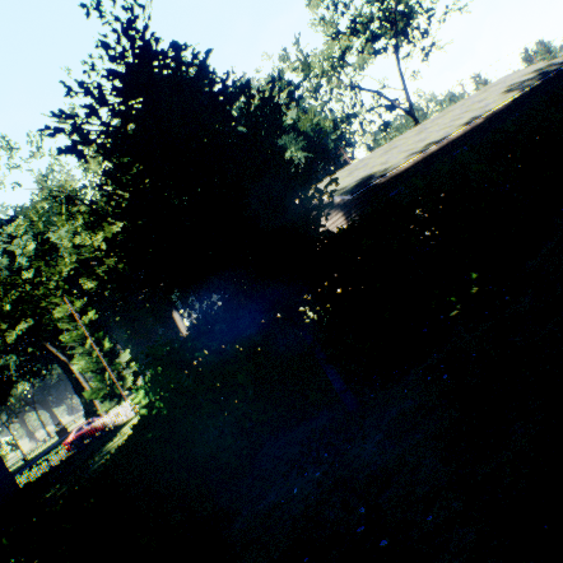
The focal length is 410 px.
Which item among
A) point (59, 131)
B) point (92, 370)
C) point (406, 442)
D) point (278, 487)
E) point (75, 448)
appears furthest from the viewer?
point (92, 370)

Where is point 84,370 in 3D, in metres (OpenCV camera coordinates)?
(-24.76, 10.98, 52.01)

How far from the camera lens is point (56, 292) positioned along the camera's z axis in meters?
54.0

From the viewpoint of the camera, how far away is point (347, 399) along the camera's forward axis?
8.15 meters

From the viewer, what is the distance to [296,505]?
6.42 metres

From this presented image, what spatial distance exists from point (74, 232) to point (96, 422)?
29462mm

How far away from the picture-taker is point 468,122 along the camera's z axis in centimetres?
2155

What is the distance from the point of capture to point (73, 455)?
1314 inches

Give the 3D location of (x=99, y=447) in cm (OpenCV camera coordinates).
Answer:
(-1178, 1069, 2721)

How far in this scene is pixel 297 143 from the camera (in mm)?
71256

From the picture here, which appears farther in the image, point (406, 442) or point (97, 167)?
point (97, 167)

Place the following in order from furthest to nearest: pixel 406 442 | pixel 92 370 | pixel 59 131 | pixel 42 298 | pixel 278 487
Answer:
pixel 42 298
pixel 92 370
pixel 278 487
pixel 59 131
pixel 406 442

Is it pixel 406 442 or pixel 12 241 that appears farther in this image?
pixel 12 241

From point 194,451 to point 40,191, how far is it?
88.5 ft

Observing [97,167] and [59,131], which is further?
[97,167]

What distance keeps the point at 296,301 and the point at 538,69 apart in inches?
1180

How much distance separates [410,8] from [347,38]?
7.50m

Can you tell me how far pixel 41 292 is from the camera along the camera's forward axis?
172 ft

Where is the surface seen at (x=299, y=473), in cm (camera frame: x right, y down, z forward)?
(31, 328, 728)

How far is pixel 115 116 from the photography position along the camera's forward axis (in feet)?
24.0

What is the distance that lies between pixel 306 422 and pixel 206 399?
91.0 inches

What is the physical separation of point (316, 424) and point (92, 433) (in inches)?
1228

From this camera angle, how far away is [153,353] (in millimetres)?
8267
